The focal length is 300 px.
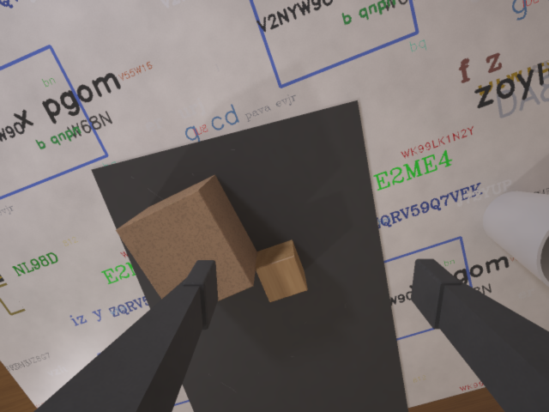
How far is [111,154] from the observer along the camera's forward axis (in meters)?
0.30

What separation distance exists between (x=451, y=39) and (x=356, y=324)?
307mm

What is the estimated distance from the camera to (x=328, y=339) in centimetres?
35.6

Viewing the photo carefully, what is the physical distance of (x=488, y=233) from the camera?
0.31 m

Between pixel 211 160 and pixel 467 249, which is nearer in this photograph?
pixel 211 160

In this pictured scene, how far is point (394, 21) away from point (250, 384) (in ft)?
1.39

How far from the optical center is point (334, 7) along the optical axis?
0.856 ft

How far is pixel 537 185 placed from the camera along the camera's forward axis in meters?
0.30

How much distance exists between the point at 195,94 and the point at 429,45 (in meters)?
0.22

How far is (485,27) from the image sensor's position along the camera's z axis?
0.27 metres

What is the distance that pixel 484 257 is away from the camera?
32.7cm

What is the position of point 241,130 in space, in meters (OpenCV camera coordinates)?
(-0.032, -0.073, 0.289)

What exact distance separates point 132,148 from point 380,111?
0.801 ft

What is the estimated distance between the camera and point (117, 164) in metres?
0.30

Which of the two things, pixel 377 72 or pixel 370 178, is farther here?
pixel 370 178

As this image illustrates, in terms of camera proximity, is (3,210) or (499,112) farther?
(3,210)

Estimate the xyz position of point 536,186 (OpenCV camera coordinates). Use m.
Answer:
(0.268, -0.020, 0.305)

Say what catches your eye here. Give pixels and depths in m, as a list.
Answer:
- block (280,271): 0.286 m
- cup (521,229): 0.256 m
- box (192,239): 0.247 m
